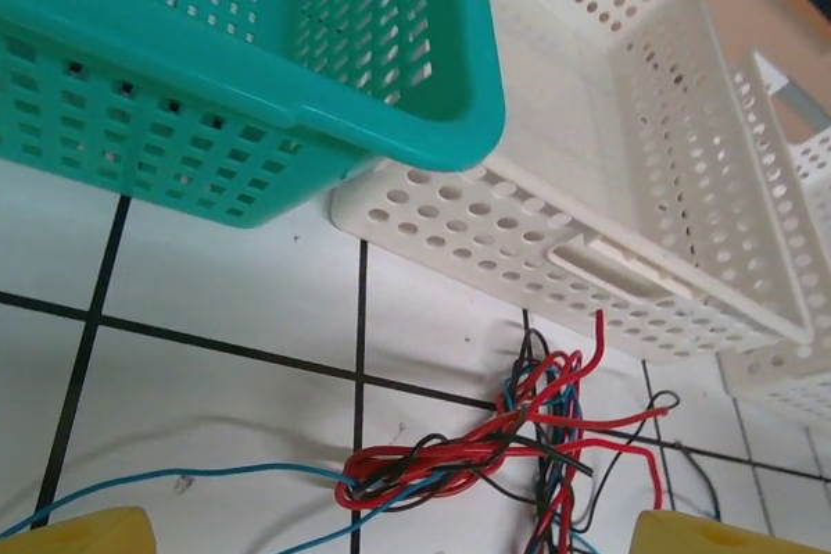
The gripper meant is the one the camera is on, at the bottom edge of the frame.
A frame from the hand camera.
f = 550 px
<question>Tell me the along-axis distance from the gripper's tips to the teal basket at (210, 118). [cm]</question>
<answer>Roughly 8.5 centimeters</answer>
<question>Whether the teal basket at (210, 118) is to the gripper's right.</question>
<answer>No</answer>
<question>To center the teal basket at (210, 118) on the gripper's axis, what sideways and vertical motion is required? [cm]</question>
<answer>4.8 centimeters left, then 6.0 centimeters up</answer>
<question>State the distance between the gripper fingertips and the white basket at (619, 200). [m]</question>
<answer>Roughly 0.368 meters</answer>
